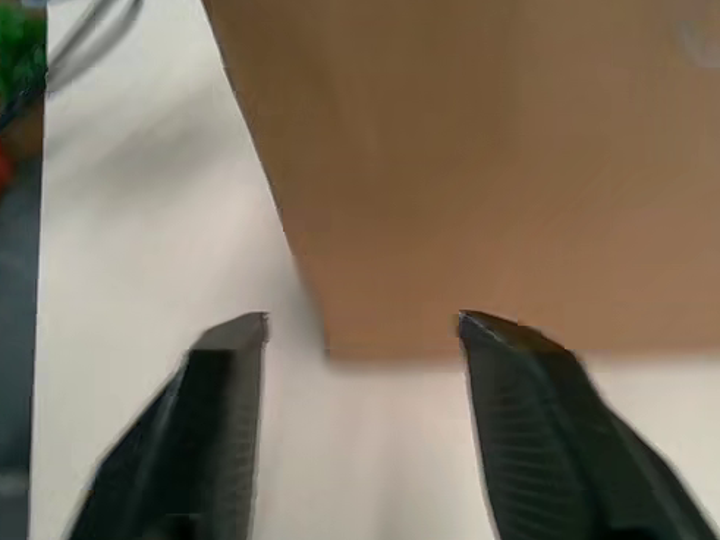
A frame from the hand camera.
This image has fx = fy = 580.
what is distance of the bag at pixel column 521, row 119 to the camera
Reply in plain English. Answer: 121 millimetres, roughly.
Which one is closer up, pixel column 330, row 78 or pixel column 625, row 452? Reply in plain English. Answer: The closer one is pixel column 625, row 452.
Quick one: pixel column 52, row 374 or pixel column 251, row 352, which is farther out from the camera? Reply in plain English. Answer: The farther one is pixel column 52, row 374.
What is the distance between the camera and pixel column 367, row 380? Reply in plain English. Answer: The depth is 191 millimetres.
